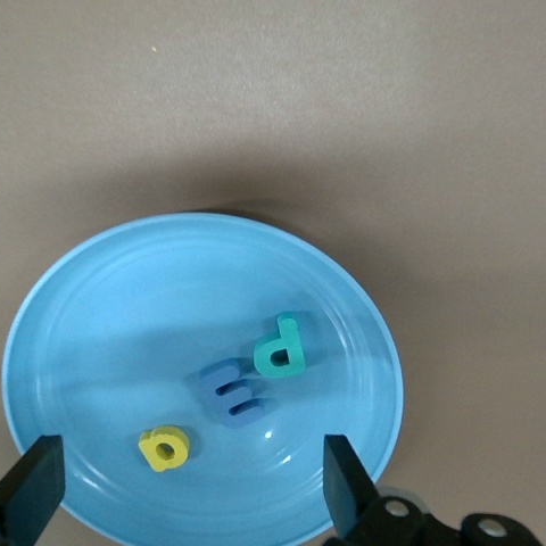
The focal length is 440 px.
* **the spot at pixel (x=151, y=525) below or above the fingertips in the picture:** below
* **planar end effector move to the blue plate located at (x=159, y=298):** left 2 centimetres, up 5 centimetres
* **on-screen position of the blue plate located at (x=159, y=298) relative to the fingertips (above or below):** above
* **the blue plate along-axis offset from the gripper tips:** 6 centimetres
